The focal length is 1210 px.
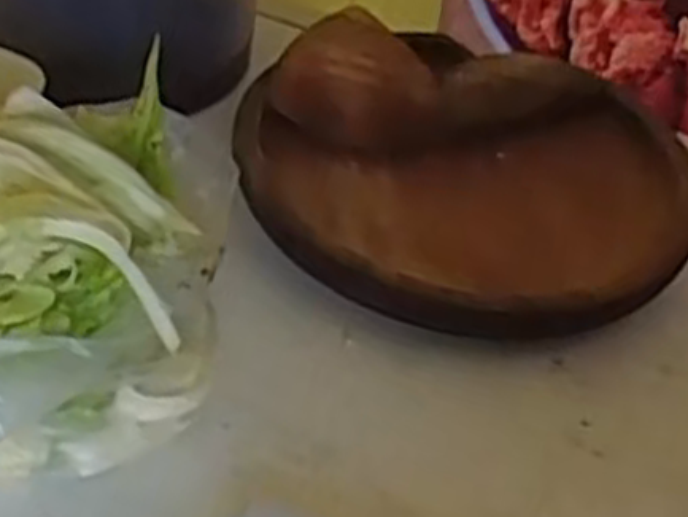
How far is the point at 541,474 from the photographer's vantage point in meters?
0.42

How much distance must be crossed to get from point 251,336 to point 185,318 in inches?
1.81

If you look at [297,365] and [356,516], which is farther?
[297,365]

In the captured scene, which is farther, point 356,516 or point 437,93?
point 437,93

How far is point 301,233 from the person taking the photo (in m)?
0.46

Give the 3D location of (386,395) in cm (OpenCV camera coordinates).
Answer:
(1.5, 4.8, 43.0)

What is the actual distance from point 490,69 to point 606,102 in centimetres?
5.5

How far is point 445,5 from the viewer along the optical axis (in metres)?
1.67

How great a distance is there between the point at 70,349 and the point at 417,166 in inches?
7.92

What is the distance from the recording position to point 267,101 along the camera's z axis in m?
0.51

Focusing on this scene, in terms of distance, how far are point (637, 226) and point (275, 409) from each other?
0.17 metres

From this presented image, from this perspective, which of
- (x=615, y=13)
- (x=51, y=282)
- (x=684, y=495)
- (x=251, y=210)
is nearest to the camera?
(x=51, y=282)

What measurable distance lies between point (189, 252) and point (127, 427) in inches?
2.46

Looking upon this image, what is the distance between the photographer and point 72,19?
54.2 centimetres

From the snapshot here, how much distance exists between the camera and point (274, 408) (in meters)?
0.42

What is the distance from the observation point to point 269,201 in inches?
18.43

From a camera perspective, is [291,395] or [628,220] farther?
[628,220]

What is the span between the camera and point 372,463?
1.336 ft

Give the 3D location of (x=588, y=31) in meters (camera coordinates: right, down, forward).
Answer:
(0.326, -0.303, 1.598)

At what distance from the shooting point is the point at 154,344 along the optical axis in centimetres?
39.0

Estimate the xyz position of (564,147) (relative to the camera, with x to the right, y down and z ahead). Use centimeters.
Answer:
(9.5, -4.8, 51.8)

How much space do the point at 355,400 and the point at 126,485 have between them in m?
0.09

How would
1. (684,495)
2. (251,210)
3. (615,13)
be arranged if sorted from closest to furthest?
(684,495)
(251,210)
(615,13)
